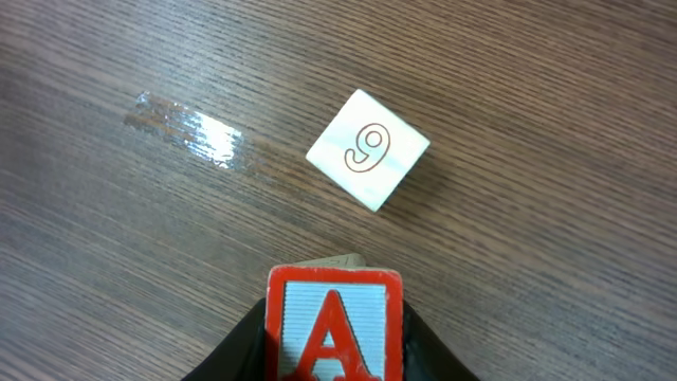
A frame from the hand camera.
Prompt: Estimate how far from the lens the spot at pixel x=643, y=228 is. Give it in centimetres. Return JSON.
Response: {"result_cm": 13.1}

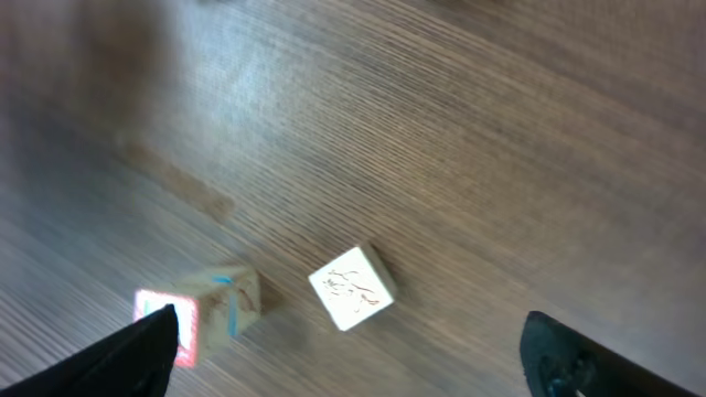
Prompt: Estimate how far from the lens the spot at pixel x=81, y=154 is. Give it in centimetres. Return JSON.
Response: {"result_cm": 22.9}

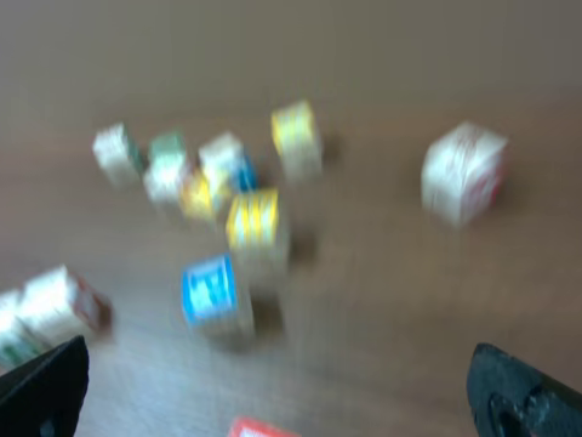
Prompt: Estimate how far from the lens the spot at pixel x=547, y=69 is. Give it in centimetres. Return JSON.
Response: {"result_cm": 27.3}

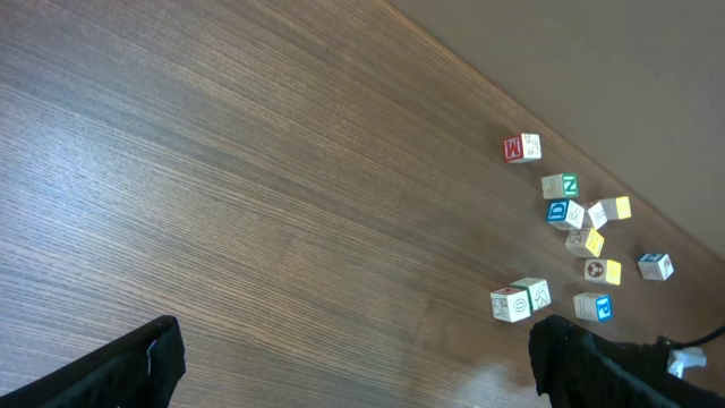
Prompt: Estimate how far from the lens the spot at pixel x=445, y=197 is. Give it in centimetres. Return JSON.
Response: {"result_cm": 42.0}

